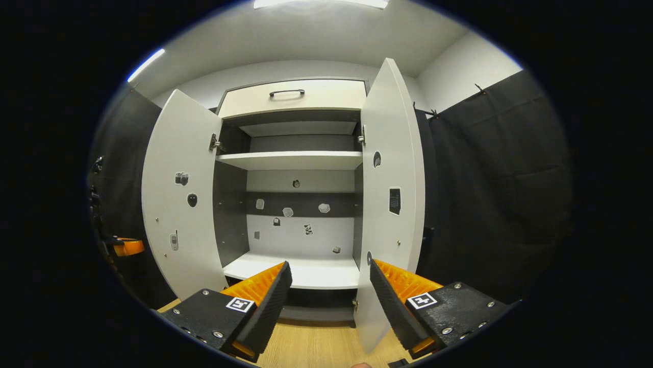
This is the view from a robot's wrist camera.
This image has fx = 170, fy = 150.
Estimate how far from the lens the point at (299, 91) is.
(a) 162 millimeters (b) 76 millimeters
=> (a) 162 millimeters
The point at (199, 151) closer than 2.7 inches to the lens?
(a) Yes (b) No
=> (b) No
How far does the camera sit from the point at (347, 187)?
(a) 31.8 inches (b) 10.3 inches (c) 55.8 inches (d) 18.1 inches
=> (b) 10.3 inches
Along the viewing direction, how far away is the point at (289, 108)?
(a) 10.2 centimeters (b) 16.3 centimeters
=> (b) 16.3 centimeters
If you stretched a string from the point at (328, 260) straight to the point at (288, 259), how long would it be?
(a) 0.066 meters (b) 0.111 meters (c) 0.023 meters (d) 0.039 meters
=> (a) 0.066 meters
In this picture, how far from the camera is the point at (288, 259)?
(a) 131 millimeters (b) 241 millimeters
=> (b) 241 millimeters
